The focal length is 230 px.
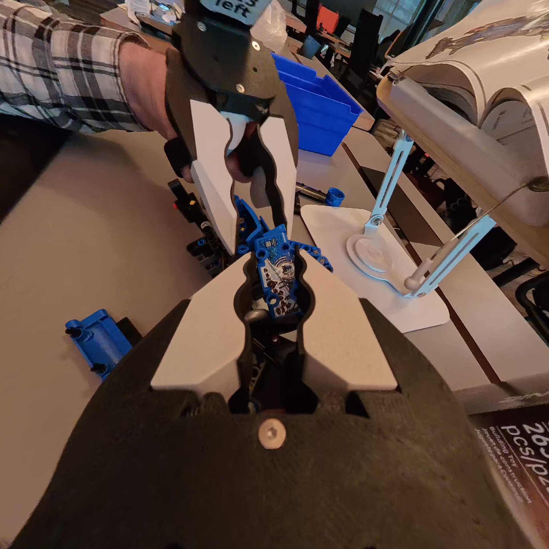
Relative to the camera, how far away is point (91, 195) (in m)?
0.251

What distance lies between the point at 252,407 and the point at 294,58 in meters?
1.327

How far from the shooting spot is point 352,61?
2218mm

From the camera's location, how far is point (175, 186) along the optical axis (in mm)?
167

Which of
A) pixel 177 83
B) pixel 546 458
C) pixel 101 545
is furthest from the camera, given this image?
pixel 177 83

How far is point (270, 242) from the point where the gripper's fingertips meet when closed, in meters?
0.007

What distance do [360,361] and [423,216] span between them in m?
0.542

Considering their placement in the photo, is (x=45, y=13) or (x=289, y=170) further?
(x=45, y=13)

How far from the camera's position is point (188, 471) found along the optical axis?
0.044 metres

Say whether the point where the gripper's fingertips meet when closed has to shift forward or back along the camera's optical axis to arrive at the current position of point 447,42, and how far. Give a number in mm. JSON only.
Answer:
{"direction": "forward", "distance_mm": 72}

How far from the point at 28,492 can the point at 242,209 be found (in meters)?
0.203

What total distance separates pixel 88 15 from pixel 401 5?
19.839ft

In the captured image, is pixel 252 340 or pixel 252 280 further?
pixel 252 340

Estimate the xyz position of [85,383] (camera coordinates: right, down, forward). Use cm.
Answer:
(-12.8, 7.3, 15.6)

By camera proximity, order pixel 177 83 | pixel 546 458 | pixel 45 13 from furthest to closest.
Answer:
1. pixel 45 13
2. pixel 177 83
3. pixel 546 458

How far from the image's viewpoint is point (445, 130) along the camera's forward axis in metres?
0.191

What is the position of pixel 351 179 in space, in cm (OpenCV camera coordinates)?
(16.5, -20.3, 49.4)

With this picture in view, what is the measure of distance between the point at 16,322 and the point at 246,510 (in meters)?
0.218

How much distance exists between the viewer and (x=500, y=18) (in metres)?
0.213

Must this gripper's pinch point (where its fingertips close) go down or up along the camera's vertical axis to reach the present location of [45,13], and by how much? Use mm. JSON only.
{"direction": "up", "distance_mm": 225}

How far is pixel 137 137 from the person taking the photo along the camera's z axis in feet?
1.127

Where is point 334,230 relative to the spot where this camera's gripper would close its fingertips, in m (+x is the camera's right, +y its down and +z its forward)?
(0.091, -0.053, 0.201)

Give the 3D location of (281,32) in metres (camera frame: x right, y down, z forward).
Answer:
(0.023, -0.770, 0.733)

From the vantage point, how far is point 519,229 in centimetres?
15.1

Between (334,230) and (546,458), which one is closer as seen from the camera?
(546,458)

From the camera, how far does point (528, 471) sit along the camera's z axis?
10.7cm

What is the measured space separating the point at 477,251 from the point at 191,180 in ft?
7.270
